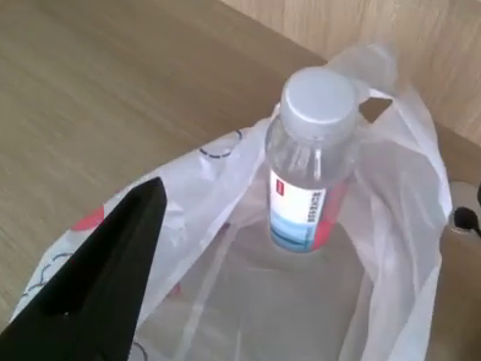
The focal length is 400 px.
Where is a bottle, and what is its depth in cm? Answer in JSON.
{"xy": [312, 129], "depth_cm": 21.2}
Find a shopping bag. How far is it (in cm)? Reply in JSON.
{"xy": [283, 333], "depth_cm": 32.9}
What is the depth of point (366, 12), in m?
0.385
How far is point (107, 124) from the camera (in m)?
0.426
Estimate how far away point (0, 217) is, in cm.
37.5
